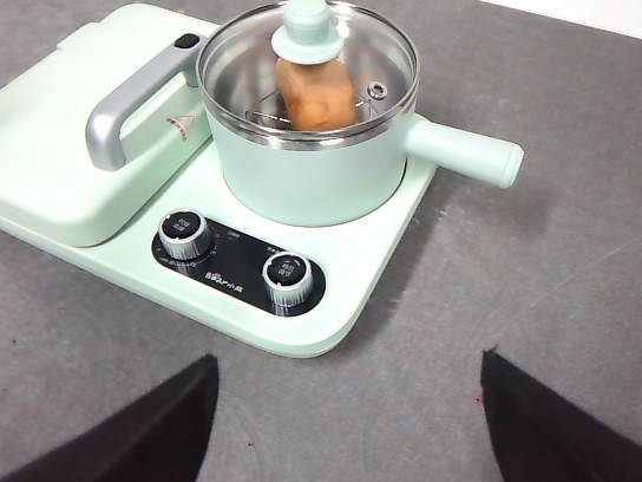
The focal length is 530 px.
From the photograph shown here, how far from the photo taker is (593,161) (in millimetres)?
515

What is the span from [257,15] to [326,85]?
0.086m

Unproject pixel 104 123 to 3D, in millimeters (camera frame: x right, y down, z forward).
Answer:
(-149, -81, 378)

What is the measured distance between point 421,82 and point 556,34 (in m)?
0.200

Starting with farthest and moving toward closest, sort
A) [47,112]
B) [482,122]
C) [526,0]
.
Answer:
[526,0] → [482,122] → [47,112]

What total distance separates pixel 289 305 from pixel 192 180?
0.146 m

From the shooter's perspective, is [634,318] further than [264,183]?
Yes

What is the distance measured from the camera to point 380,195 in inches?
15.88

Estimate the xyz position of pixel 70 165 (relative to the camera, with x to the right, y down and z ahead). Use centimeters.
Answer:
(-18.2, -5.5, 40.0)

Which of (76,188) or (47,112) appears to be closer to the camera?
(76,188)

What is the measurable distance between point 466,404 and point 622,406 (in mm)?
111

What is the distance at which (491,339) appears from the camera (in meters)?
0.403

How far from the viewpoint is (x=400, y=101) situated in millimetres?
349

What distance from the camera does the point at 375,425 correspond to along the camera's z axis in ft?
1.201

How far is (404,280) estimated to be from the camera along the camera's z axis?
0.437 m

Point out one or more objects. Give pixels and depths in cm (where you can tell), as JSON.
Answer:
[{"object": "glass lid", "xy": [247, 67]}, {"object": "flat lidded griddle", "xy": [45, 162], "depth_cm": 40.3}, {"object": "small steamer", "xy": [306, 174], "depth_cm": 35.9}, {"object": "orange-brown potato", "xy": [318, 96], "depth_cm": 37.2}]

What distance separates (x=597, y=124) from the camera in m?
0.547

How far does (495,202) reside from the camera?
48.7cm
